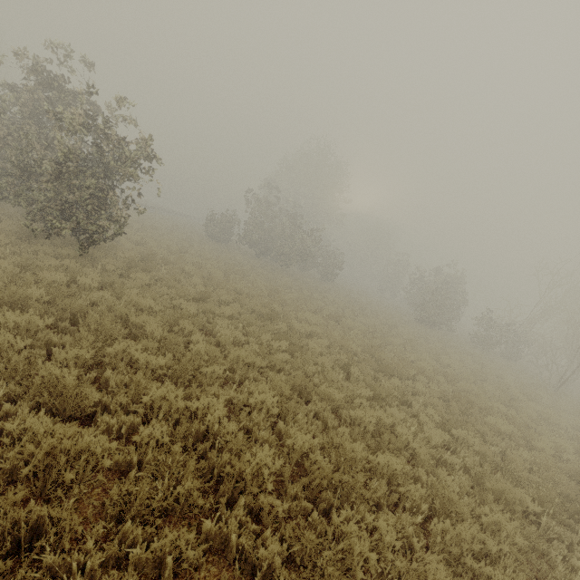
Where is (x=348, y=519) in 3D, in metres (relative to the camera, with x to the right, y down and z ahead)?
(0.86, 3.37, 4.25)

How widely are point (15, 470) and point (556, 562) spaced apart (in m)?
8.41

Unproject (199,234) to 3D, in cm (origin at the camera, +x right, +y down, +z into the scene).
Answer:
(-992, -613, 3191)

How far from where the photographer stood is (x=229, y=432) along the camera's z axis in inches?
179

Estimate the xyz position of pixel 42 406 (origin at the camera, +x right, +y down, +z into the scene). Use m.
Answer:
(-3.52, 1.65, 4.12)

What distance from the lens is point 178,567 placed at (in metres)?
3.07

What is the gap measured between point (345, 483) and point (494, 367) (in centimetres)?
2058

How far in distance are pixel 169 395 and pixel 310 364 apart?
14.3 ft

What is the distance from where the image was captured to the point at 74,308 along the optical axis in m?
6.49

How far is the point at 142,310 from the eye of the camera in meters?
8.39

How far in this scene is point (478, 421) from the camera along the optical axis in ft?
28.7

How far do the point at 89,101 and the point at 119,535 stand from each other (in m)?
15.6

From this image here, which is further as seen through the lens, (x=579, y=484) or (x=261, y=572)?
(x=579, y=484)

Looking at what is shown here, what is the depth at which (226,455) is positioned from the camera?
4184 millimetres

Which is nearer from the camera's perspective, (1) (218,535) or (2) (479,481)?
(1) (218,535)

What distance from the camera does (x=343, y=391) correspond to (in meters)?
7.85

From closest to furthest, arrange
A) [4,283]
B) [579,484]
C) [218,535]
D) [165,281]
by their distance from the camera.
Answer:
[218,535] < [4,283] < [579,484] < [165,281]

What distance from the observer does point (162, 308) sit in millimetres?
8820

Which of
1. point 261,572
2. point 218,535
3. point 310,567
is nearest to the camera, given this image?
point 310,567

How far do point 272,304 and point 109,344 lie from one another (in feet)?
23.5

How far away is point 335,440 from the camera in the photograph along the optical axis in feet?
16.7

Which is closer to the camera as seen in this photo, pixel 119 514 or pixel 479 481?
pixel 119 514

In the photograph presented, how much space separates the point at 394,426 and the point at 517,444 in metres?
4.73
